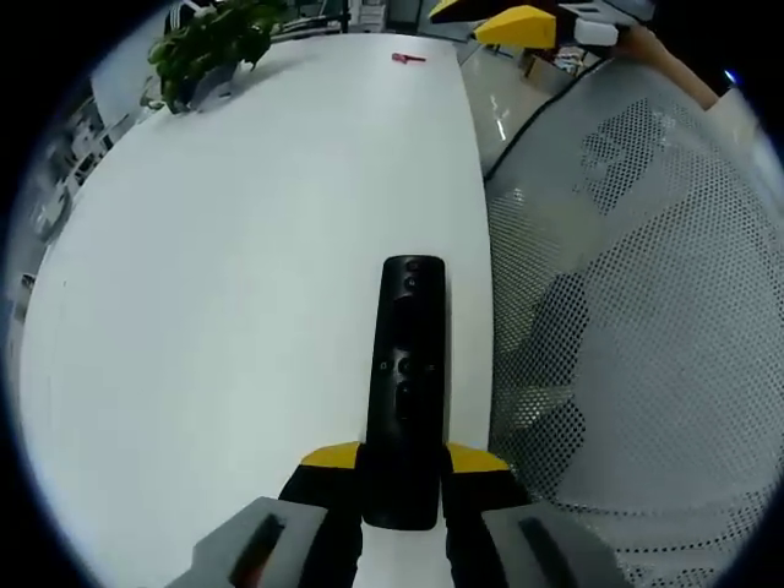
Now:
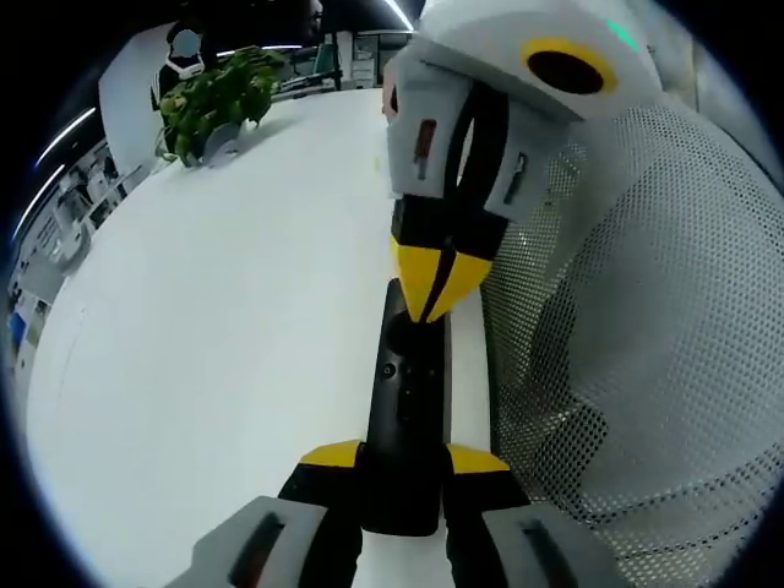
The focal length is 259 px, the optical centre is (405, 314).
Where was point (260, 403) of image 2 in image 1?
[253, 392]
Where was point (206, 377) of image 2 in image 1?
[194, 361]
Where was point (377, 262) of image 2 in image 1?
[381, 234]
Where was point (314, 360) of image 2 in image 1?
[310, 346]
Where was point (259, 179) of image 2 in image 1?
[251, 126]
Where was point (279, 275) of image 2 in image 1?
[271, 241]
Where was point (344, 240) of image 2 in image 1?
[345, 204]
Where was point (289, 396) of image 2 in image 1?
[284, 385]
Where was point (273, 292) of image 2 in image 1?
[264, 262]
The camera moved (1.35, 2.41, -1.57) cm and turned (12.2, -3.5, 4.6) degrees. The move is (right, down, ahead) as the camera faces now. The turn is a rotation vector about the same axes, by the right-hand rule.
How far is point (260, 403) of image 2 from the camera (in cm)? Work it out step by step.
In image 1: (253, 392)
Lens distortion: too large to triangulate
Depth by eye ≈ 13.6 cm
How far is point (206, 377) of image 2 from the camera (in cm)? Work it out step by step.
In image 1: (194, 361)
Lens distortion: too large to triangulate
Depth by eye ≈ 14.2 cm
